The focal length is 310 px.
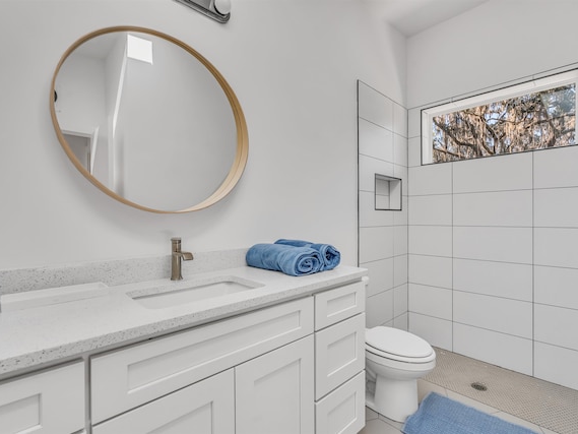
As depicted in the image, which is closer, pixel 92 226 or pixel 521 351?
pixel 92 226

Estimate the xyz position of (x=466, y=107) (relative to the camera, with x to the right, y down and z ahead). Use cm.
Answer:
(146, -90, 252)

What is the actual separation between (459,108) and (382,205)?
3.38ft

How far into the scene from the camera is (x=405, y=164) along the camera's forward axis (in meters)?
2.75

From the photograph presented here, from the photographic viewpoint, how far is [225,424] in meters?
0.96

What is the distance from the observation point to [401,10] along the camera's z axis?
240 centimetres

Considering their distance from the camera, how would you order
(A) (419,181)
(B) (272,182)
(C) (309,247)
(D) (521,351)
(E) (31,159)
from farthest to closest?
(A) (419,181), (D) (521,351), (B) (272,182), (C) (309,247), (E) (31,159)

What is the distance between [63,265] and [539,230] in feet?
8.70

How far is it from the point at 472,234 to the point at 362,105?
4.28ft

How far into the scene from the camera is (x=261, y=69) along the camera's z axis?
66.4 inches

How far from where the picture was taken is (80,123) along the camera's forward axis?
1162 millimetres

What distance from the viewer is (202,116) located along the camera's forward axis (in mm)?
1478

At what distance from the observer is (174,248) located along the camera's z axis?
4.29ft

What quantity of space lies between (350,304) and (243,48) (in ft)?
4.50

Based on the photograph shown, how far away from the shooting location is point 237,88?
1.59 m

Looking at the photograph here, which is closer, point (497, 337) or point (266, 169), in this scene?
point (266, 169)

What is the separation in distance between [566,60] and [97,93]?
105 inches

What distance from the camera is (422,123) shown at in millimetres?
2677

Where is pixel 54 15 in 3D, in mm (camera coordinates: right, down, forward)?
(-791, -681, 1102)

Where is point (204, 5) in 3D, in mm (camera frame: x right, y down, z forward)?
(-380, -960, 1449)

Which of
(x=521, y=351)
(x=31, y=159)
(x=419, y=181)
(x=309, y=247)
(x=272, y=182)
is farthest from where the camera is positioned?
(x=419, y=181)

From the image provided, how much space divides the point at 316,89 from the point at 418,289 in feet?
6.12

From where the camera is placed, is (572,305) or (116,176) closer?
(116,176)
